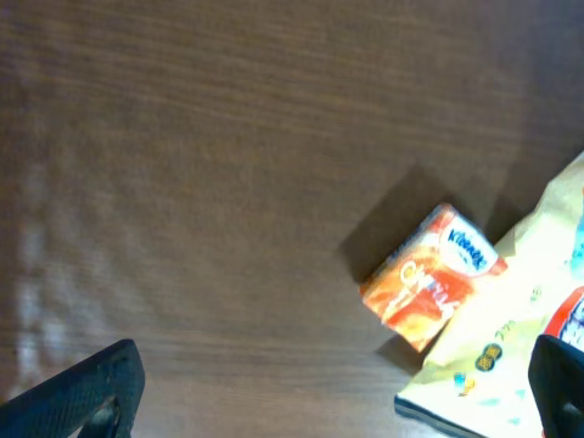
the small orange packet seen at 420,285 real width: 48 millimetres
